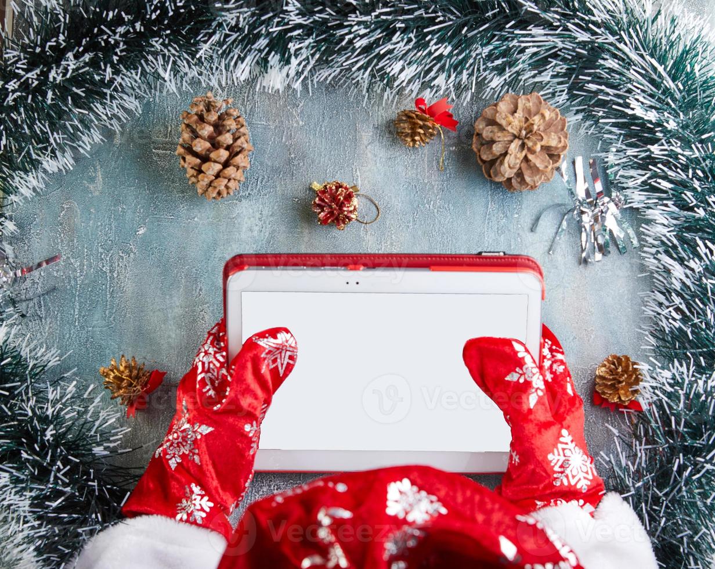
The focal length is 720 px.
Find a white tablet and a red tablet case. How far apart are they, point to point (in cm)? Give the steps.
White tablet: at (383, 354), depth ≈ 58.7 cm
Red tablet case: at (392, 261), depth ≈ 57.9 cm
Difference across the image ≈ 7.5 cm
Depth difference = 58.7 − 57.9 = 0.8 cm
Straight-line distance = √(difference across the image² + depth difference²) = √(7.5² + 0.8²) = 7.5 cm
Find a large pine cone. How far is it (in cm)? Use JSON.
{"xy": [213, 147], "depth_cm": 60.0}
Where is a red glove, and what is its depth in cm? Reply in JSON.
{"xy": [215, 431], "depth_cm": 56.2}
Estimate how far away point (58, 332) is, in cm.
63.8
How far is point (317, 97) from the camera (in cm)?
63.3
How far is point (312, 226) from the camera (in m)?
0.636
